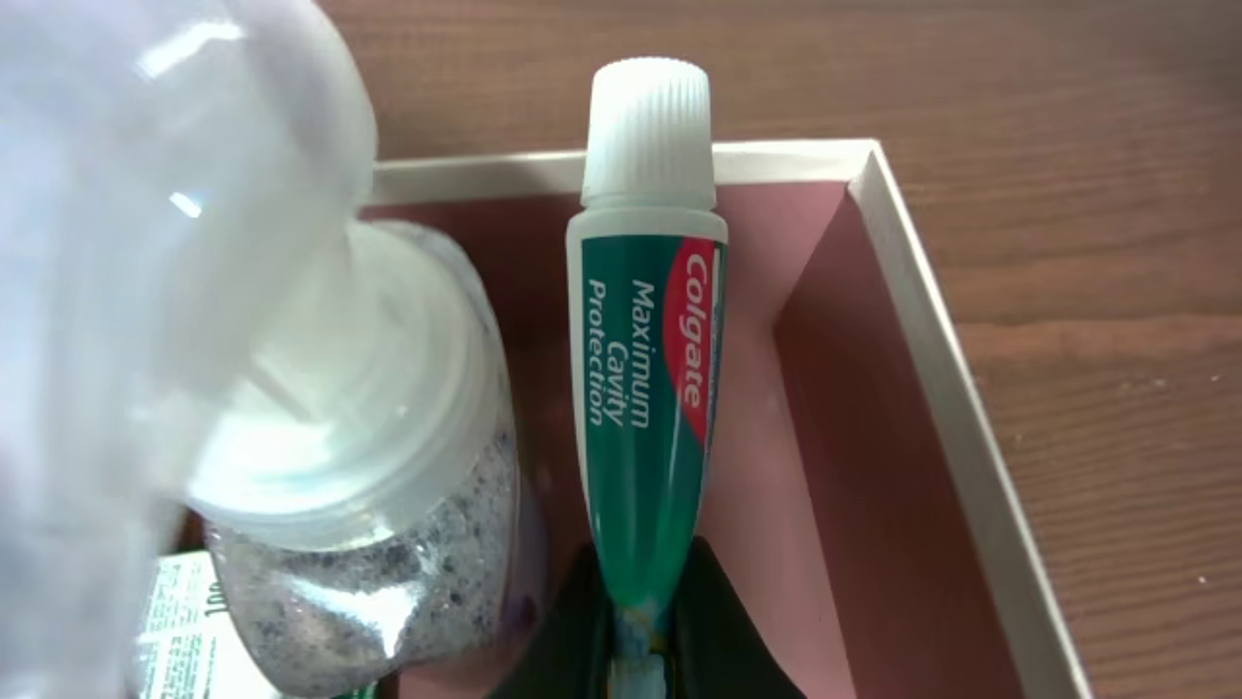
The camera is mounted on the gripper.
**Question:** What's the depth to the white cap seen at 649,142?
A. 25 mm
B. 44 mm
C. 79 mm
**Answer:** C

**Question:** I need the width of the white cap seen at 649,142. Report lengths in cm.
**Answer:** 1.5 cm

